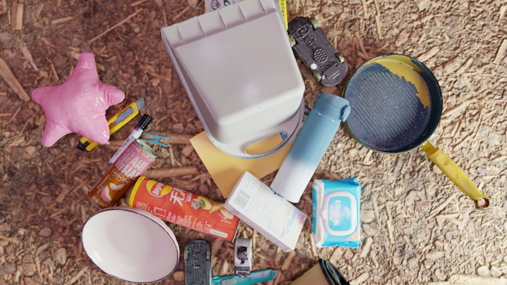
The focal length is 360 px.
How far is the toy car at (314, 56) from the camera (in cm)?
72.4
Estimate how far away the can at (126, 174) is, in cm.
72.2
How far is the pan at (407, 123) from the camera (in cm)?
70.9
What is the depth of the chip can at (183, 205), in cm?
71.6
